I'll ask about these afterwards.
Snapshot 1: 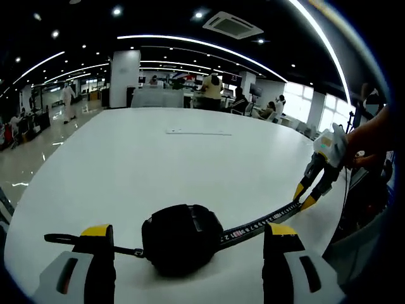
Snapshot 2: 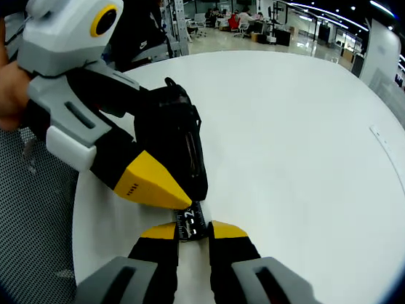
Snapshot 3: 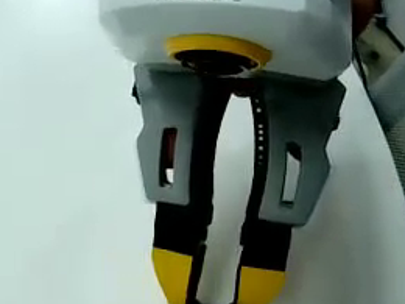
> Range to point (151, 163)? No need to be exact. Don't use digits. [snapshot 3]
One hundred fifty-five millimetres
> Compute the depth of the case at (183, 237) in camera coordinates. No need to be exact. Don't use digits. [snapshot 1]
One hundred one millimetres
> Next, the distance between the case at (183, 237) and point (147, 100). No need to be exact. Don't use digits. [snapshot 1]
One thousand two hundred nine millimetres
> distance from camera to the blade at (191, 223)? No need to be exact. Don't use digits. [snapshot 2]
One hundred nine millimetres
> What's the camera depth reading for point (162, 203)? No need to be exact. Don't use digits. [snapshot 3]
One hundred fifty-seven millimetres
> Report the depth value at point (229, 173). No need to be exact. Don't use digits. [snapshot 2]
One hundred fifty-eight millimetres
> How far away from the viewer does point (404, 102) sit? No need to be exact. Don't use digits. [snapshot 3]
Three hundred one millimetres
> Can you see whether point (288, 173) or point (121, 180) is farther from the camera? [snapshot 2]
Point (288, 173)
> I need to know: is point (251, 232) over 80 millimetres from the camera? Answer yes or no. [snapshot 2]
Yes
